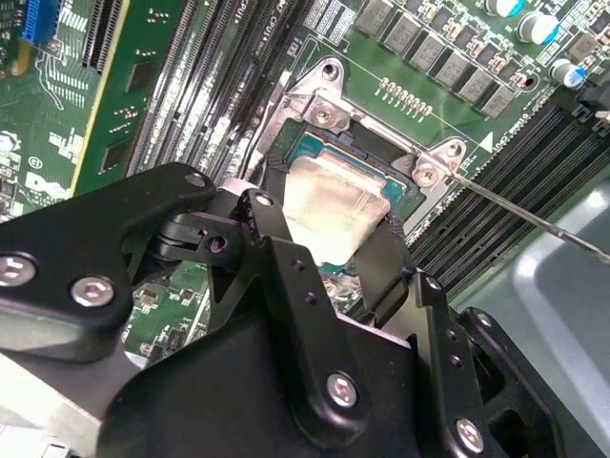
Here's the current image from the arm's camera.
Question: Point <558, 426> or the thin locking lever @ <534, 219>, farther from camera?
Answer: thin locking lever @ <534, 219>

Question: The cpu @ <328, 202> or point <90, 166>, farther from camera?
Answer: cpu @ <328, 202>

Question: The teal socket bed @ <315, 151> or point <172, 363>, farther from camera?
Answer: teal socket bed @ <315, 151>

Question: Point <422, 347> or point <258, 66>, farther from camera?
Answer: point <258, 66>

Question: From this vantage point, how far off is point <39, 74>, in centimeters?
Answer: 12.9

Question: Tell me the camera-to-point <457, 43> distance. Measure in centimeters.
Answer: 12.2

